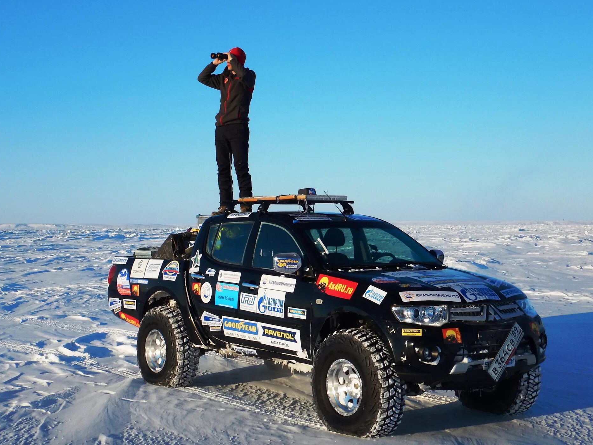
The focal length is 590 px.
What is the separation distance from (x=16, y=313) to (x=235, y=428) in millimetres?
7528

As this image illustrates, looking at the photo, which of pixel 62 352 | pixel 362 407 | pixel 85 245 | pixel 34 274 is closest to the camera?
pixel 362 407

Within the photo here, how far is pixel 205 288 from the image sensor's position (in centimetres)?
615

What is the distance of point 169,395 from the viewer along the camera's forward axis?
19.2ft

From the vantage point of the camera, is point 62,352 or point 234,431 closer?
point 234,431

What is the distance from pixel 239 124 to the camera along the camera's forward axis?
7.99m

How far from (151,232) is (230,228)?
126 feet

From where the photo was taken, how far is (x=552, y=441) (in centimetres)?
455

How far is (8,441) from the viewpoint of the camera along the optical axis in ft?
14.8

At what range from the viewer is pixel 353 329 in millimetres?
4661

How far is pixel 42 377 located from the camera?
6.53 m

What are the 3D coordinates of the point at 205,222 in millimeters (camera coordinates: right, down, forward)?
(-1028, 2, 6688)

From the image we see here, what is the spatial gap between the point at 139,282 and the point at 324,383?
10.2 ft

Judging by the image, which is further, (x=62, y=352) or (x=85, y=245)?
(x=85, y=245)

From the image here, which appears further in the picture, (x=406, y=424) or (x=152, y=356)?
(x=152, y=356)

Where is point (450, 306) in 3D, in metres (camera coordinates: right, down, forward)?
(1.15, 0.63, 4.43)

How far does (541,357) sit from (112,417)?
12.0ft

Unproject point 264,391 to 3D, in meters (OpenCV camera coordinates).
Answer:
(-0.33, 1.73, 6.10)

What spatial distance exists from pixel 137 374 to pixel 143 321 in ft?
2.24

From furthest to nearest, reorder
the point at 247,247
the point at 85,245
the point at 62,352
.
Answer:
the point at 85,245
the point at 62,352
the point at 247,247

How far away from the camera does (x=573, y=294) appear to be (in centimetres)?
1273

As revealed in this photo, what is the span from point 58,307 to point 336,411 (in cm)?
837

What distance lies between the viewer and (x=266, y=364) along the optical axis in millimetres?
7296
